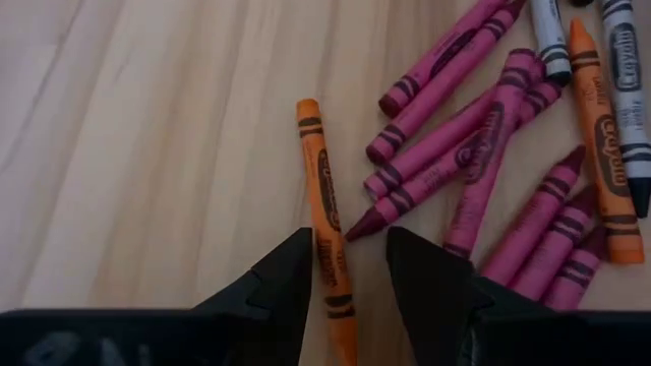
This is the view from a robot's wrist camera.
The separation between the fingertips and the orange crayon near column 600, row 132 measures 9.1 centimetres.
